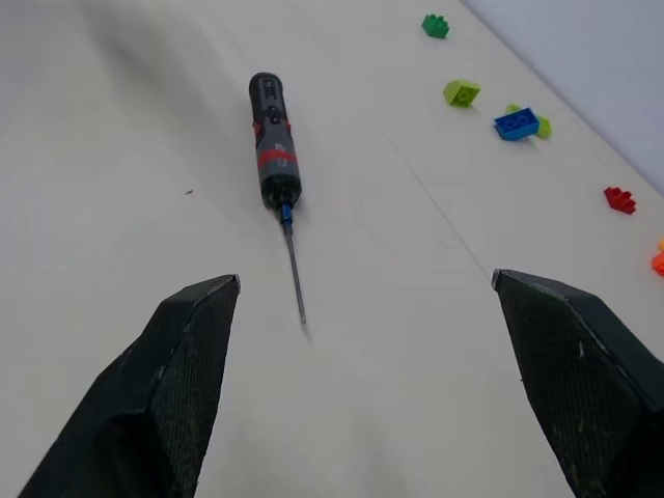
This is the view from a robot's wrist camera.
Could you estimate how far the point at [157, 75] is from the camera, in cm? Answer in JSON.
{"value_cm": 38.2}

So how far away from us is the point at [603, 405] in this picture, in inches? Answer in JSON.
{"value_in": 2.5}

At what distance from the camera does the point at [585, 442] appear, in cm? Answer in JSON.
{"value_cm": 6.7}

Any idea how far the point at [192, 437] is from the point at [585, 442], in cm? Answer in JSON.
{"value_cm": 6.7}

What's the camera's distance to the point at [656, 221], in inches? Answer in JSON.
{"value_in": 21.2}

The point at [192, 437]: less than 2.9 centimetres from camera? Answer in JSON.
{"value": false}

